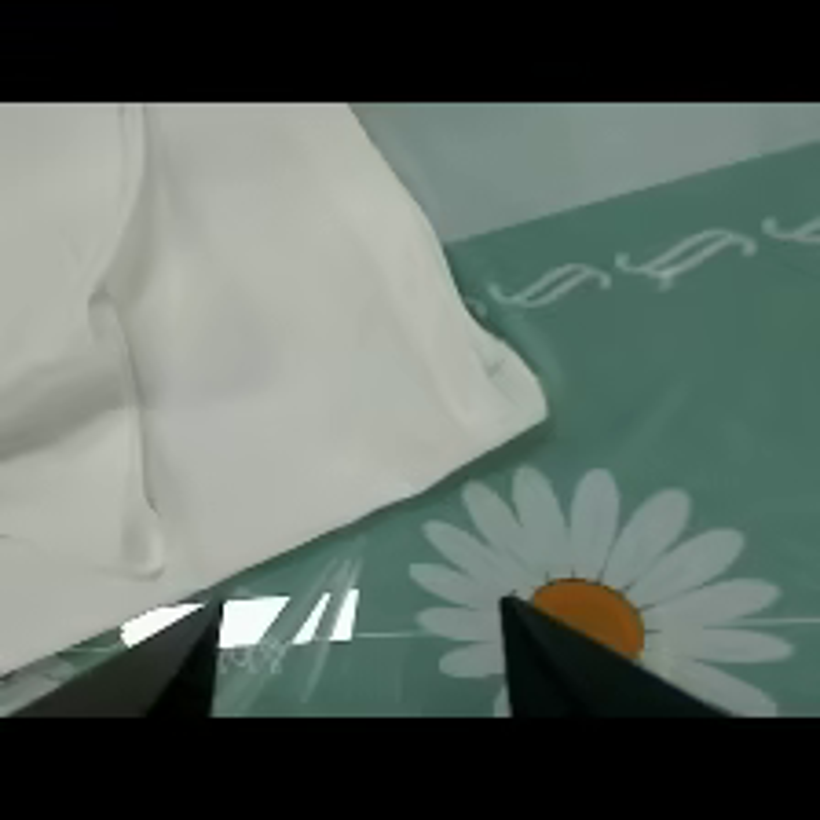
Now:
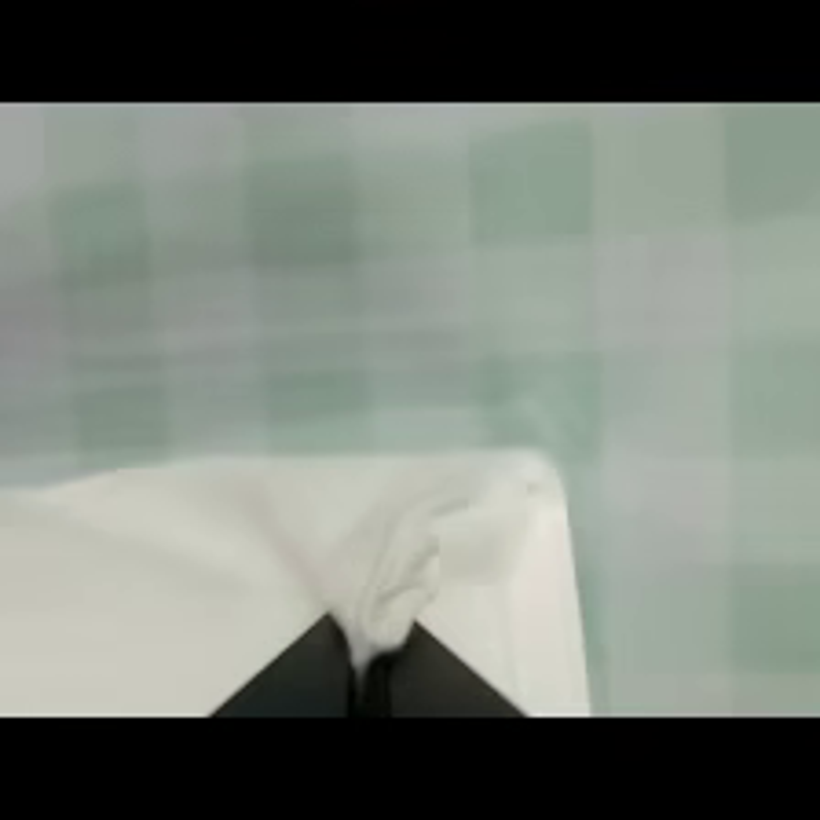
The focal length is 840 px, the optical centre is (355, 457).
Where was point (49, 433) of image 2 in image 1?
out of view
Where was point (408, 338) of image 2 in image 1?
out of view
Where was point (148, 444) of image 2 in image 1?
out of view
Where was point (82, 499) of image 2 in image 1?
out of view
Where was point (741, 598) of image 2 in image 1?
out of view
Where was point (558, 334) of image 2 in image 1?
out of view
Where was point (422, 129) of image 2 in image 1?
out of view
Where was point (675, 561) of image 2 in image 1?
out of view
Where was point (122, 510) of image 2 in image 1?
out of view
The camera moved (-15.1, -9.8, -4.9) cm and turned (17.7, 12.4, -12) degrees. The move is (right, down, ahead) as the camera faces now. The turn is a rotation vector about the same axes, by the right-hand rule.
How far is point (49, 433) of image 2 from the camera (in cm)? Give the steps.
Match in image 1: out of view, so can't triangulate
Estimated depth ≈ 33.5 cm
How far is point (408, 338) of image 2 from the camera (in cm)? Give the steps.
Match in image 1: out of view, so can't triangulate
Estimated depth ≈ 29.8 cm
